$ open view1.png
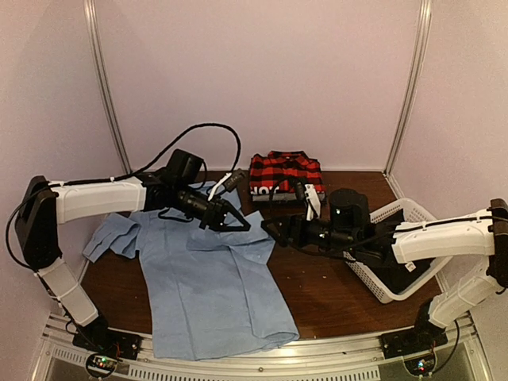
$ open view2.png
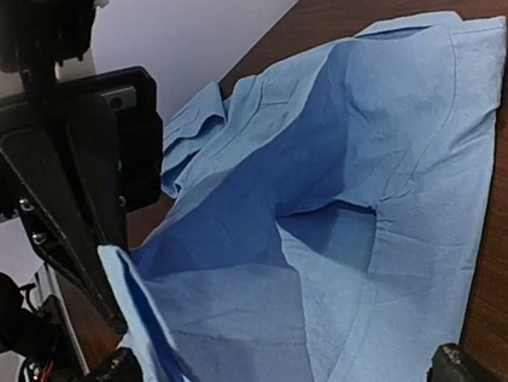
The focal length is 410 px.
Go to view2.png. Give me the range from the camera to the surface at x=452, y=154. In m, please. Around 0.323 m
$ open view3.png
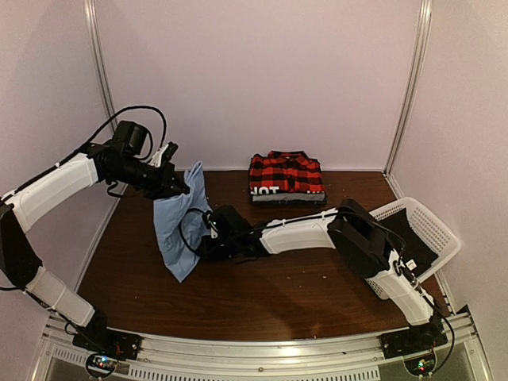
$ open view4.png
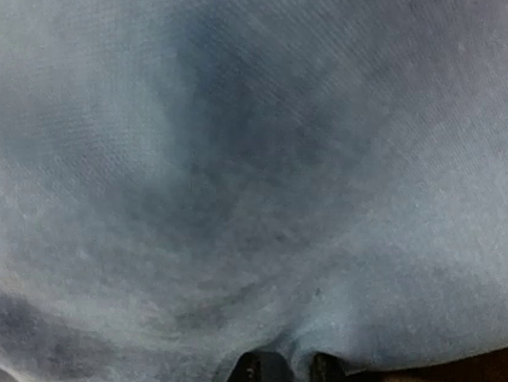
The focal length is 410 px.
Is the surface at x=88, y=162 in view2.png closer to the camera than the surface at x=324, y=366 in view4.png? Nope
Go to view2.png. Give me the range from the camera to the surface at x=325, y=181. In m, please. Around 0.383 m
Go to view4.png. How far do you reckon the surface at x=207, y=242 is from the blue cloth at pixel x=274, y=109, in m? Around 0.037 m
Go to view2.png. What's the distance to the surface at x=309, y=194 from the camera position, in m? Around 0.382 m
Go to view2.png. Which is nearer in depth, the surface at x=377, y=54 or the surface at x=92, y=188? The surface at x=92, y=188
